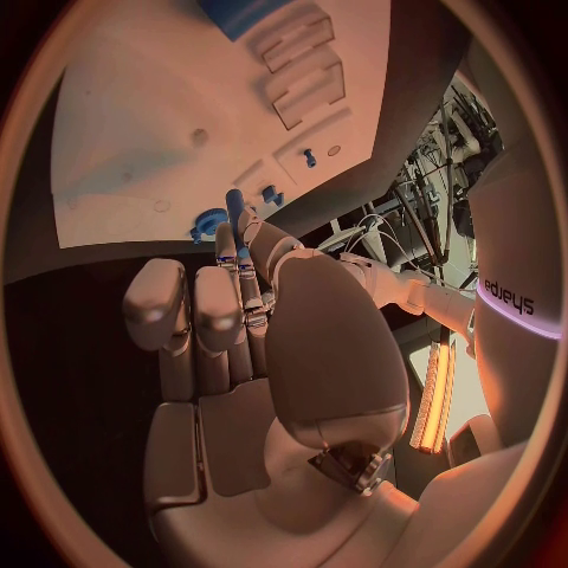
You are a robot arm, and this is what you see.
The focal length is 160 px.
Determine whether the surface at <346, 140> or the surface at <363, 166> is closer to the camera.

The surface at <346, 140>

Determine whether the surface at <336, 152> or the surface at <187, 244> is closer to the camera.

The surface at <336, 152>

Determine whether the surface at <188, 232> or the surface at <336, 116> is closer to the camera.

The surface at <336, 116>

